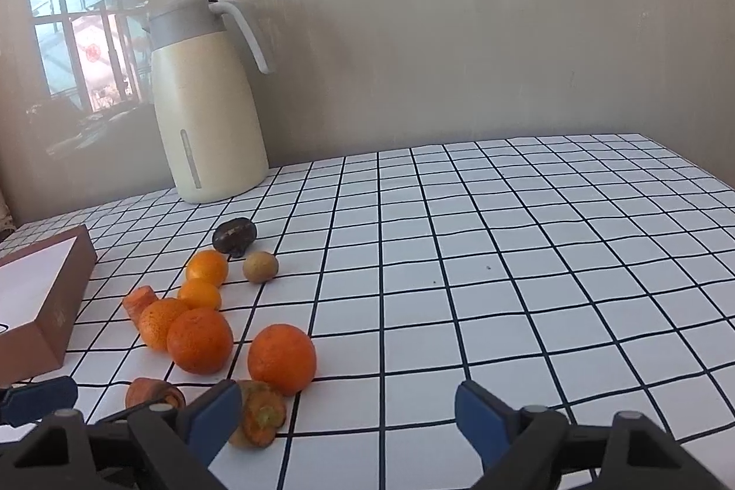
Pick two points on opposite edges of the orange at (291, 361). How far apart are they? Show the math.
Actual size ≈ 3.7 cm
Edge pixels: (253, 342), (315, 373)
Size in the image = √((315 − 253)² + (373 − 342)²) = 69 px
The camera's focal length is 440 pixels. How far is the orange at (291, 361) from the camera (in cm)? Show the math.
Distance from the camera = focal length × actual size ÷ size in the image = 440 × 3.7 ÷ 69 = 23.6 cm
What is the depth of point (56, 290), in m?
0.310
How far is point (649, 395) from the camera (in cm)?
18.0
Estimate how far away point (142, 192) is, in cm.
67.2
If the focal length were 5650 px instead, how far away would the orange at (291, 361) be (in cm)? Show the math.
Distance from the camera = focal length × actual size ÷ size in the image = 5650 × 3.7 ÷ 69 = 303.0 cm
